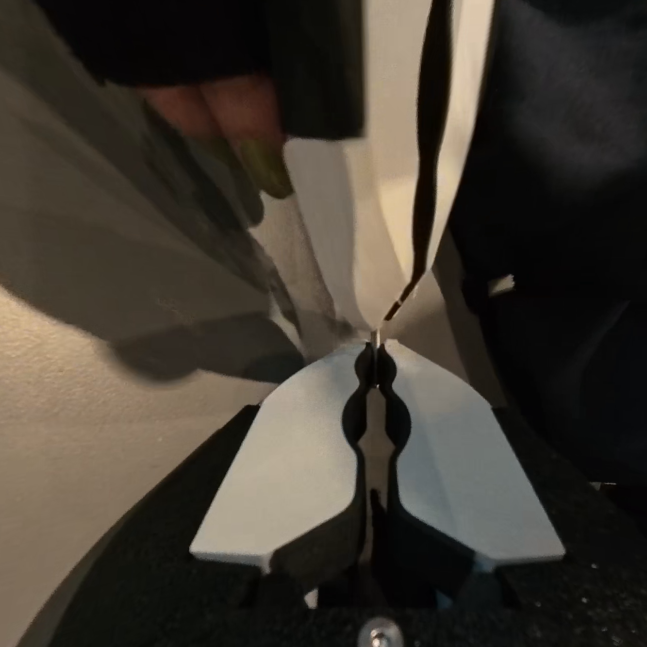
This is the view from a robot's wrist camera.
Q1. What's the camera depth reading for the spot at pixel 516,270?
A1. From where the picture was taken, the spot at pixel 516,270 is about 19.3 cm away.

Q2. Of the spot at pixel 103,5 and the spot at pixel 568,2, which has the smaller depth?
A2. Of the spot at pixel 103,5 and the spot at pixel 568,2, nearest the camera position is the spot at pixel 103,5.

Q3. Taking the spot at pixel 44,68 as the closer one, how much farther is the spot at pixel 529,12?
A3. The distance from the camera to the spot at pixel 529,12 exceeds that to the spot at pixel 44,68 by 3.3 cm.

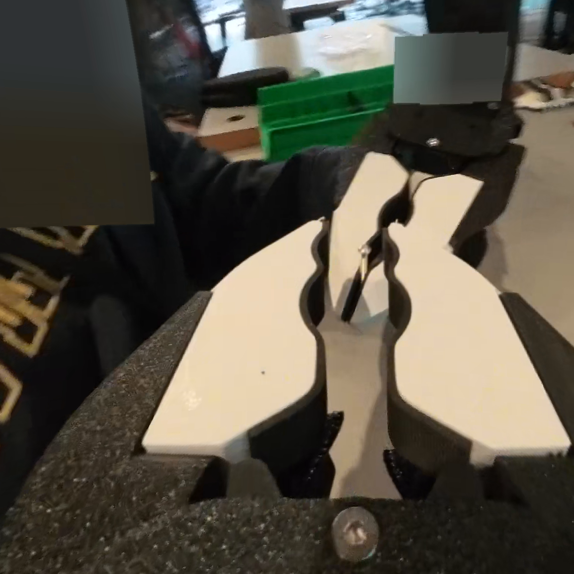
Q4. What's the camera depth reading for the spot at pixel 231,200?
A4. From where the picture was taken, the spot at pixel 231,200 is about 36.1 cm away.

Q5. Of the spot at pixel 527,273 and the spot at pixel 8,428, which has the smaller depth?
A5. Of the spot at pixel 527,273 and the spot at pixel 8,428, nearest the camera position is the spot at pixel 8,428.

